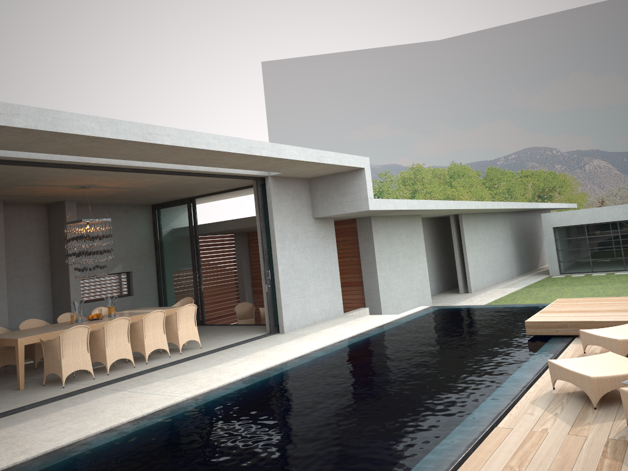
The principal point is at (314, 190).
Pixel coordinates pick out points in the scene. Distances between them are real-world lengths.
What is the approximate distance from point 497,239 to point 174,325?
17373 mm

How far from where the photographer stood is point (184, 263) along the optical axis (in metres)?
14.0

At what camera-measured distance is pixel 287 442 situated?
16.0 feet

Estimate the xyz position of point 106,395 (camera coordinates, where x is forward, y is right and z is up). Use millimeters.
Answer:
(7346, -2814, -2782)

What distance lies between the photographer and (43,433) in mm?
5896

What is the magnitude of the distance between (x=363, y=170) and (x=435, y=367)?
5462 millimetres

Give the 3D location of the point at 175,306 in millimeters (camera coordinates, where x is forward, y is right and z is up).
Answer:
(11855, -3039, -2544)

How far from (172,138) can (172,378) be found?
11.6ft

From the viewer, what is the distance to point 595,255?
23.3m

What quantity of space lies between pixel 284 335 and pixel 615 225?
1806 centimetres

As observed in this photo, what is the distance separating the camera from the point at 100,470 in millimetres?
4650

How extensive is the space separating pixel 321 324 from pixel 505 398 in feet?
22.1

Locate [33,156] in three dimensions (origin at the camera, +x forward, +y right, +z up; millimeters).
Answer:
(7322, -3791, 458)

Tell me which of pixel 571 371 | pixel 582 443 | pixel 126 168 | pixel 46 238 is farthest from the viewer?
pixel 46 238

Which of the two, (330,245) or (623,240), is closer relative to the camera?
(330,245)

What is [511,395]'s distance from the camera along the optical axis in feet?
18.1

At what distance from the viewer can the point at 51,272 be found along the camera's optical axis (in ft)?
40.0

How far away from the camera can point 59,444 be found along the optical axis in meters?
5.44

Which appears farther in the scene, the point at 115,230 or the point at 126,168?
the point at 115,230

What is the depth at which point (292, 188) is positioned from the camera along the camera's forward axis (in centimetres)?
1199

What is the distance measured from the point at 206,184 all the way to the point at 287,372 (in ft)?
17.3

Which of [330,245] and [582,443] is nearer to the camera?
[582,443]

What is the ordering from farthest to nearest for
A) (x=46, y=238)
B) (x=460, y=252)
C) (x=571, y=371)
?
1. (x=460, y=252)
2. (x=46, y=238)
3. (x=571, y=371)
